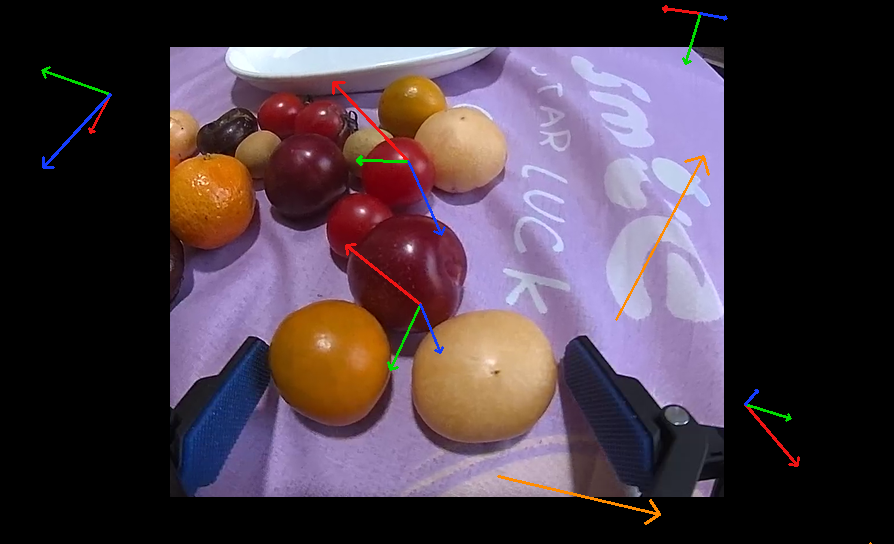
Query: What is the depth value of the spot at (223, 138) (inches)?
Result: The spot at (223, 138) sits about 6.9 inches away.
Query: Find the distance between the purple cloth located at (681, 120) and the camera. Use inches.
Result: That's 8.8 inches.
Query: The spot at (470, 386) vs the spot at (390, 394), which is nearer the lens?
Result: Looks like the spot at (470, 386).
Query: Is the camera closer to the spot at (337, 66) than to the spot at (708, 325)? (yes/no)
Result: no
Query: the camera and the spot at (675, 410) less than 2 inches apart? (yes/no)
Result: no
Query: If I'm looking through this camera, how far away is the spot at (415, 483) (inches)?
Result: The depth is 4.0 inches.
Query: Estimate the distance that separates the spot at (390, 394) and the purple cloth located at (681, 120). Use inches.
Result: Approximately 11.2 inches.
